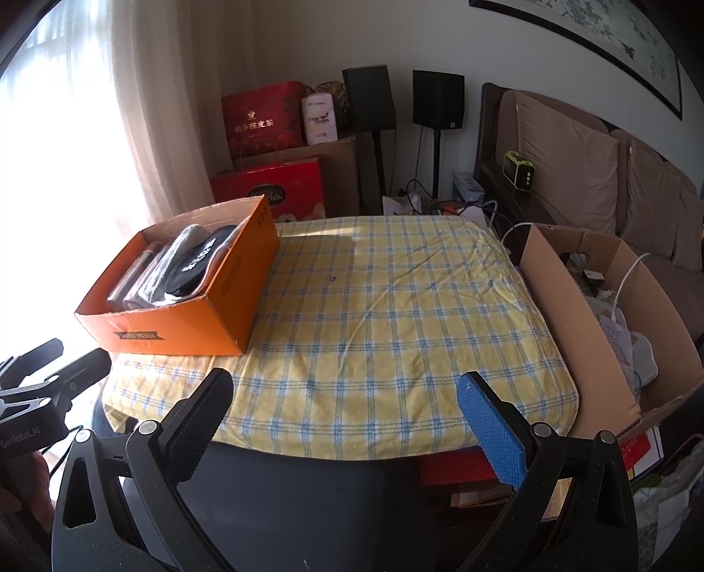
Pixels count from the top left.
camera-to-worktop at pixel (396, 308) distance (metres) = 0.328
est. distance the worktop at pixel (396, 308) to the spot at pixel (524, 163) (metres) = 0.641
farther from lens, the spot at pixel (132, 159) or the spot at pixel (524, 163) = spot at pixel (524, 163)
